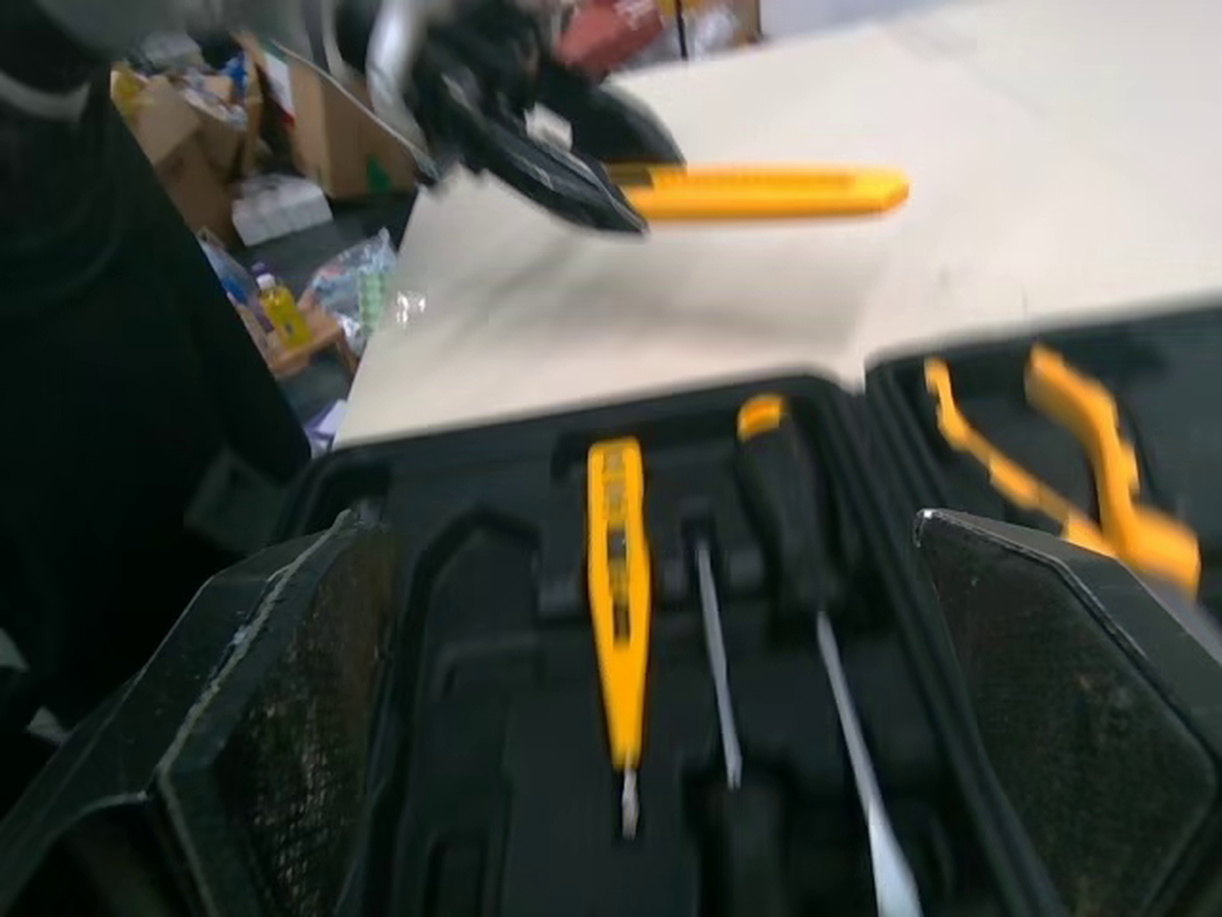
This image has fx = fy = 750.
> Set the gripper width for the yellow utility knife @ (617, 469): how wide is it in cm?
1.4 centimetres
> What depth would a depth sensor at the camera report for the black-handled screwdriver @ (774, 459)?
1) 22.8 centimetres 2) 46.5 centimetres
1)
